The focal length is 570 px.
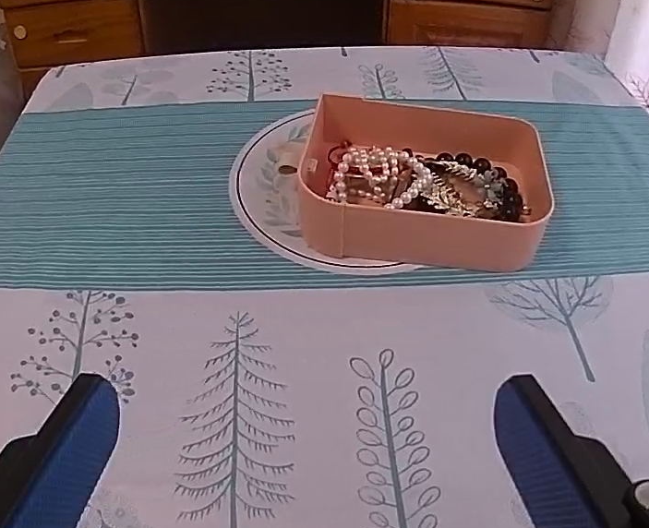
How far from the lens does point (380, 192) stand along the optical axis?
16.09 inches

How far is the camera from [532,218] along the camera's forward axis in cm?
40.8

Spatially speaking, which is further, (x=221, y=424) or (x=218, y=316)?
(x=218, y=316)

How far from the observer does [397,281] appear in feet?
1.249

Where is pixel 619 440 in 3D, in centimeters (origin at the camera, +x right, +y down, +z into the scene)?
(17.6, 10.8, 29.6)

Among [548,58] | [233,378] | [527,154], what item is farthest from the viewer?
[548,58]

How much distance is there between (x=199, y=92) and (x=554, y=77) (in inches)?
15.30

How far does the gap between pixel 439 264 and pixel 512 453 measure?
0.282 meters

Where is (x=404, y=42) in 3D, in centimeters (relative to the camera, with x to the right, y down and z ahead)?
(16.5, -44.8, 108.4)

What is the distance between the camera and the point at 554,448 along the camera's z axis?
0.304 ft

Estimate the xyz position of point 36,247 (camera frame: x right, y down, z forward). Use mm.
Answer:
(-220, -9, 396)

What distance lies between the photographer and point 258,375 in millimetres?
331

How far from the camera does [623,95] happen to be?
559 mm

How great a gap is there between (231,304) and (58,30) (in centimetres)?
101.2

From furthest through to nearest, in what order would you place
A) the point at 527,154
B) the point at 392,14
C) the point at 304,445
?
the point at 392,14 > the point at 527,154 > the point at 304,445

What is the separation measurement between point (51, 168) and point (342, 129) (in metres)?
0.261

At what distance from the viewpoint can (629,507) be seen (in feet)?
0.244

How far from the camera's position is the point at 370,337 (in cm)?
35.0

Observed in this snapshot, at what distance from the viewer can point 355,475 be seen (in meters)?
0.289

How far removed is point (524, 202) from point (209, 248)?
249mm

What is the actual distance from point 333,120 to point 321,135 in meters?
0.019

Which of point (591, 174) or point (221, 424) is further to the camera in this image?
point (591, 174)

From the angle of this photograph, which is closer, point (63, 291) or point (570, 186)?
point (63, 291)
